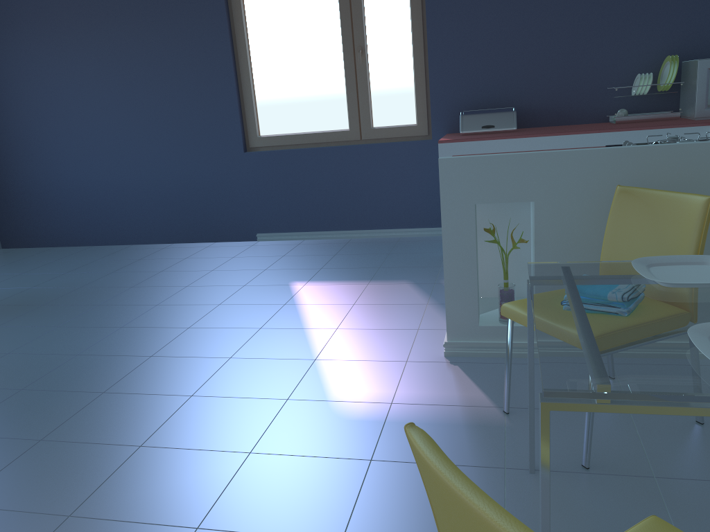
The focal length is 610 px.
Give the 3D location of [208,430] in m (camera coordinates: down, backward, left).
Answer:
(0.56, -2.08, 0.50)

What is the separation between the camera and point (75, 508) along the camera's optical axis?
172cm

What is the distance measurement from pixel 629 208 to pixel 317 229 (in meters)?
3.13

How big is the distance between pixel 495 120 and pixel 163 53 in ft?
8.49

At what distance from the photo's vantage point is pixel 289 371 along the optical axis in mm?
2493

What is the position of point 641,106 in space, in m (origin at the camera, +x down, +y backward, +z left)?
(-1.06, -4.08, -1.90)

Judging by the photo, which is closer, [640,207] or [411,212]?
[640,207]

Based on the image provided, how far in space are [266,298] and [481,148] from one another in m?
1.61

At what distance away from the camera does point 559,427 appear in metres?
1.92

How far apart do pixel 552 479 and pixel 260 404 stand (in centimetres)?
105

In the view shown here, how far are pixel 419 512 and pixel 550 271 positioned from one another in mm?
703

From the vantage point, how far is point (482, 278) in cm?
276

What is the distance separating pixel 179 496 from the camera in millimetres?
1738

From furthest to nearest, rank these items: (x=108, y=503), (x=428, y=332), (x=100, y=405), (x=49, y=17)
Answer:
(x=49, y=17) → (x=428, y=332) → (x=100, y=405) → (x=108, y=503)

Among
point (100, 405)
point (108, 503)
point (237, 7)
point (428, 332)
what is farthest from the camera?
point (237, 7)

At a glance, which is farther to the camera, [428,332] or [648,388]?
[428,332]

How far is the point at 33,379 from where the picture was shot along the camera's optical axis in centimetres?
263

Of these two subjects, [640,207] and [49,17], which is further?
[49,17]

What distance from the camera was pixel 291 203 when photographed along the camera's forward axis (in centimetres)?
484

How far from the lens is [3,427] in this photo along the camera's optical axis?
7.31ft

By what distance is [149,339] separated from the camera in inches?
118

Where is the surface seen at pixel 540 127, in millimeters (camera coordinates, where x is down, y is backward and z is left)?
(-947, -4212, -1270)

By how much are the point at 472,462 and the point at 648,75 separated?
3.11 m
